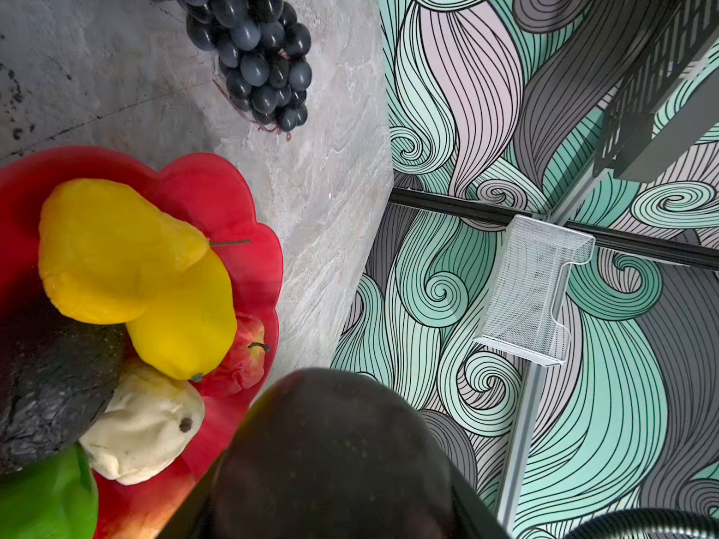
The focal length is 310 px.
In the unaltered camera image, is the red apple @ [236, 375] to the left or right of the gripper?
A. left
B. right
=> A.
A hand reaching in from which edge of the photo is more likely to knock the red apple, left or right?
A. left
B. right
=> A.
